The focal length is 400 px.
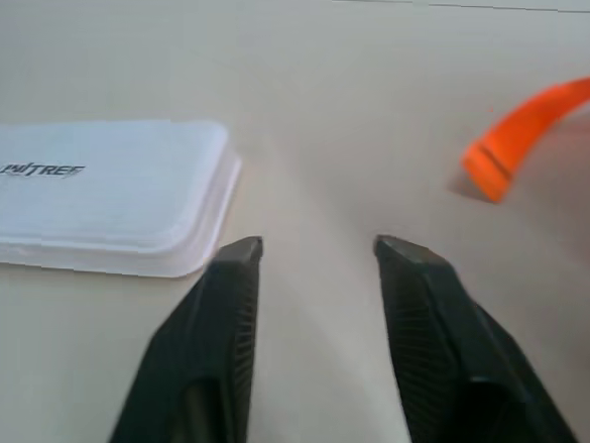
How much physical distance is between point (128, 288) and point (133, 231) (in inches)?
0.95

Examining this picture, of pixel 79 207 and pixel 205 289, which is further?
pixel 79 207

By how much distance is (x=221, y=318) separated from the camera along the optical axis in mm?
63

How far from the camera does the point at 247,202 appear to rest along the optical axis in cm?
18.6

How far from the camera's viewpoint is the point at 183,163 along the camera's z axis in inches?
6.86

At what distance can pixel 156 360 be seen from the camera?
2.40 inches

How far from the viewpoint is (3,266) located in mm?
172

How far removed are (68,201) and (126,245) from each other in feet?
0.13

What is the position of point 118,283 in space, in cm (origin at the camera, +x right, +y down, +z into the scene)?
(-7.2, 2.5, 16.0)

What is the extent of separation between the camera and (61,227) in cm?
15.8

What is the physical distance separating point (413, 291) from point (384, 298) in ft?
0.07

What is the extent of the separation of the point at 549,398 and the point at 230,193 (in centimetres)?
14.9

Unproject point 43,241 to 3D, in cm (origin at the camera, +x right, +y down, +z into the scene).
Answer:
(-9.9, 0.8, 15.5)

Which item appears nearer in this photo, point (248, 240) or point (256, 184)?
point (248, 240)

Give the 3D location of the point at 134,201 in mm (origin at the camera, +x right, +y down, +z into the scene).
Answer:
(-65, -8, 162)

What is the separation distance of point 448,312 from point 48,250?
0.508 feet

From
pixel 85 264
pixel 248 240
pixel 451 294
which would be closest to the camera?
pixel 451 294

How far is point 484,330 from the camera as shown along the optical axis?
0.194 ft

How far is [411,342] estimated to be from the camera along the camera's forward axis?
0.07 meters

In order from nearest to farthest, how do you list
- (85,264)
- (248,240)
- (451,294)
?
(451,294), (248,240), (85,264)

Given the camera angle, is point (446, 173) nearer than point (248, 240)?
No

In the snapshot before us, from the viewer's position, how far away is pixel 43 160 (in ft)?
0.61

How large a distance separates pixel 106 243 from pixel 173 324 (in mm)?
102
